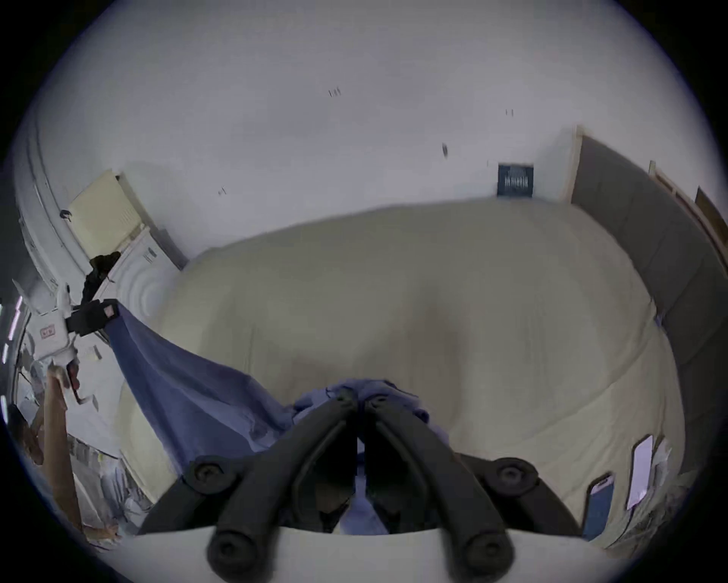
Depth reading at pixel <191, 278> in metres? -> 0.861
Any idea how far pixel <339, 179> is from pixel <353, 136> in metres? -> 0.180
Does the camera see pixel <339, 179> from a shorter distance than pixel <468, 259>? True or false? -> False.
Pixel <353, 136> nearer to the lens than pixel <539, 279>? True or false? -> False.
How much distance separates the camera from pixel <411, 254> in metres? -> 0.583
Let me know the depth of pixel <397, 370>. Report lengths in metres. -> 0.381
